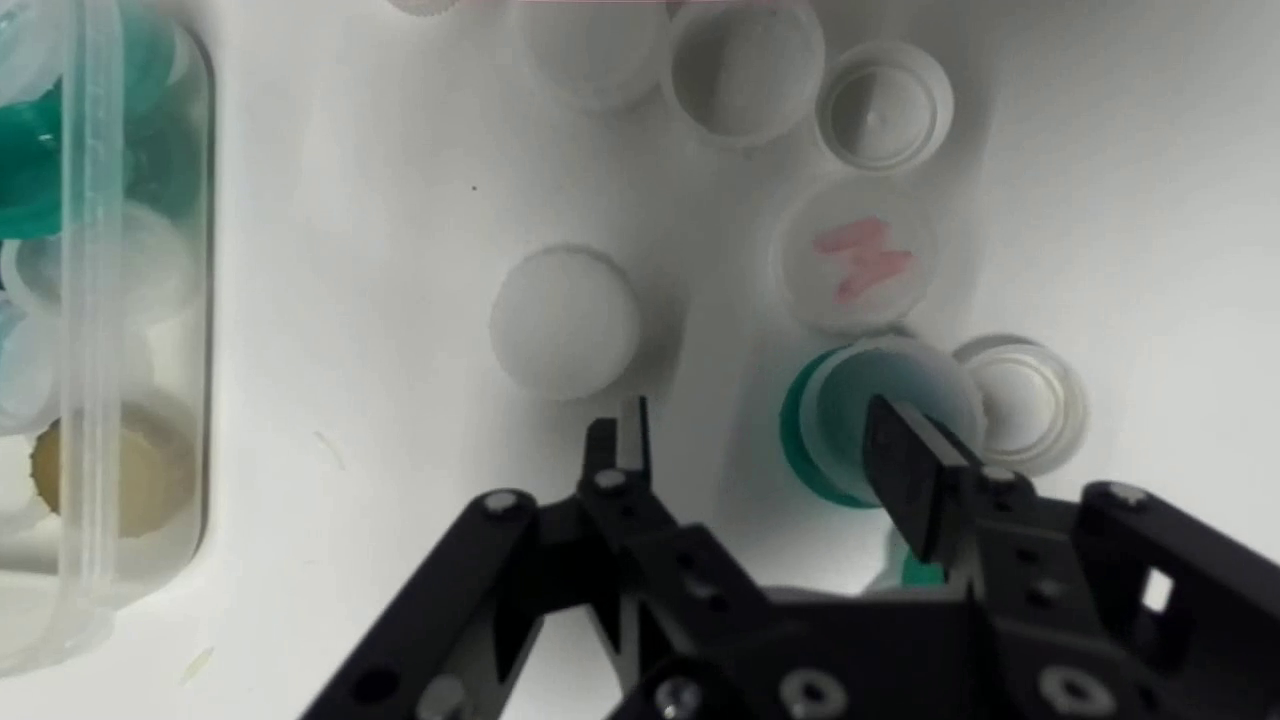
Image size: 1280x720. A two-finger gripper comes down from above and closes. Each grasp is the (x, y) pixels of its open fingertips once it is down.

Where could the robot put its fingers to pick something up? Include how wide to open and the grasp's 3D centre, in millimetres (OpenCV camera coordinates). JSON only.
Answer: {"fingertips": [[472, 303], [668, 344]], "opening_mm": 55, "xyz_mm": [-16, -10, 185]}

